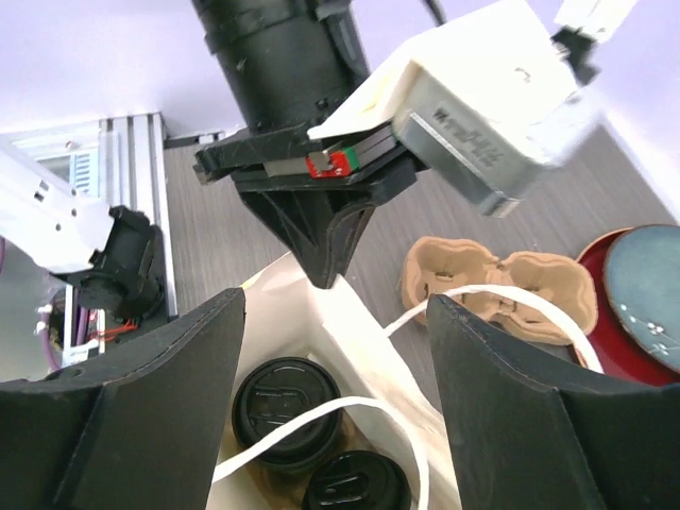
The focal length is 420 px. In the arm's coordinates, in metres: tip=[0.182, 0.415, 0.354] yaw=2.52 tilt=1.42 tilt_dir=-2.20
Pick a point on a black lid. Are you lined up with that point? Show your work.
Black lid: pixel (357, 480)
Spot straight below the gripper: (322, 413)
Offset right in the picture ~ 0.031 m
Offset up in the picture ~ -0.044 m
Picture right, in the arm's axes = (cos(yaw), sin(yaw)) = (cos(2.52), sin(2.52)) = (-0.813, 0.582)
Picture up, in the arm's axes = (-sin(yaw), cos(yaw)) = (-0.582, -0.813)
Move = offset right * picture right + offset up * picture up = 0.031 * (-0.813, 0.582) + (-0.044) * (-0.582, -0.813) = (0.000, 0.054) m
Target = tip + move = (0.182, 0.415) + (0.000, 0.054) = (0.182, 0.469) m
Length of the move = sqrt(0.000**2 + 0.054**2) = 0.054 m
Lined up (within 0.02 m)? 0.054 >= 0.02, so no
